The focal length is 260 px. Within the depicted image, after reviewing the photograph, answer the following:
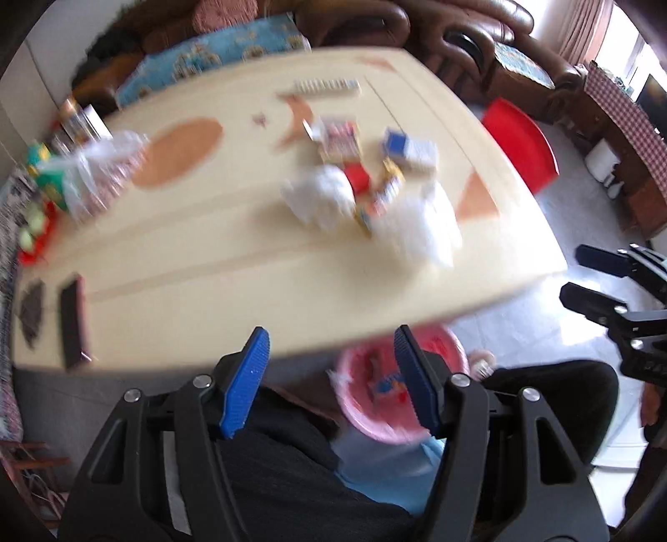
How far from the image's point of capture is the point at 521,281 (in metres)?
0.30

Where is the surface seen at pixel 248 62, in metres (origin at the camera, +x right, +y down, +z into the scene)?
(-0.251, -0.604, 0.541)

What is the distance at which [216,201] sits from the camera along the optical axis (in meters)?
0.34

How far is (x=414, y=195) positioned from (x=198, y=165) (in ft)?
1.17

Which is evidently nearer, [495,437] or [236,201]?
[495,437]

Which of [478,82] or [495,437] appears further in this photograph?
[478,82]

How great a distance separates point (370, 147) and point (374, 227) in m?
0.17

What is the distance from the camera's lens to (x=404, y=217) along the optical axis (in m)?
0.27

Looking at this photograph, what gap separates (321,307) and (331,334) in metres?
0.03

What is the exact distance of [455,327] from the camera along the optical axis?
29.05 inches

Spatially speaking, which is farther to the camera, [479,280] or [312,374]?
[312,374]

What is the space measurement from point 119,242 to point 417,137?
0.55 m

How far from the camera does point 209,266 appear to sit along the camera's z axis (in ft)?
0.99

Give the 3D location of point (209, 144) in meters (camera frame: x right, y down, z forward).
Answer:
(-0.229, -0.228, 0.391)

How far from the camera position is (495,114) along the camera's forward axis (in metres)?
0.51

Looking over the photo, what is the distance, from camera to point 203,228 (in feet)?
1.06

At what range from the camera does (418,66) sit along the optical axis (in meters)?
0.54
